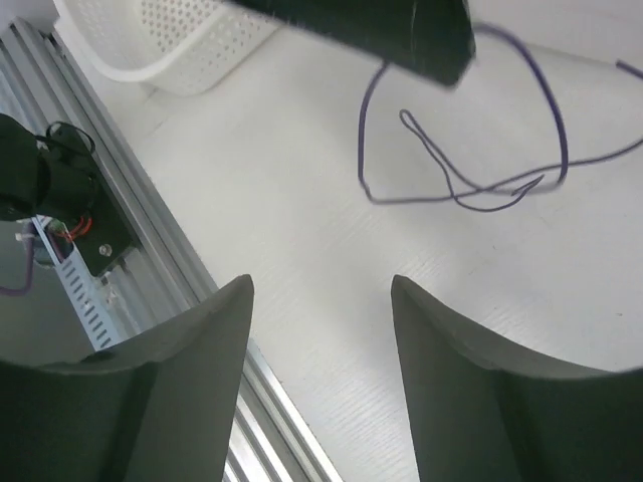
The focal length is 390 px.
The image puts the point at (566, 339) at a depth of 29.8 cm.
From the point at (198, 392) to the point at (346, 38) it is 9.4 cm.
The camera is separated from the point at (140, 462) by 6.6 cm.
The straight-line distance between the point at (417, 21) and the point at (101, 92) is 50.8 cm.
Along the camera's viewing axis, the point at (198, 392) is 8.7 cm out.
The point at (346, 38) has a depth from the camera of 10.1 cm.
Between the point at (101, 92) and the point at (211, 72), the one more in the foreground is the point at (211, 72).
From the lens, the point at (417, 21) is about 10.1 cm away.
